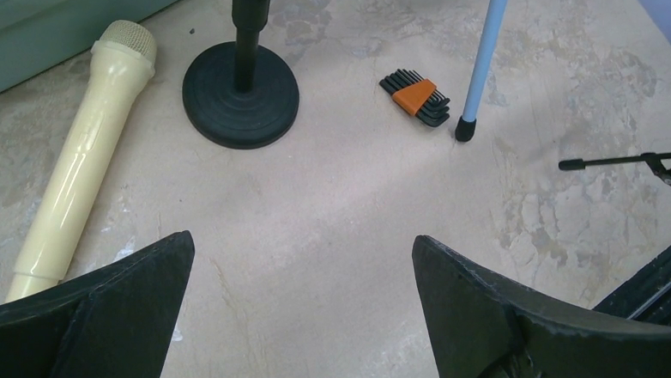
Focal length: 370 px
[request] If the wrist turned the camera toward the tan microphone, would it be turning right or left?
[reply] Left
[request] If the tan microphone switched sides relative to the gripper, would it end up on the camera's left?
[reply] No
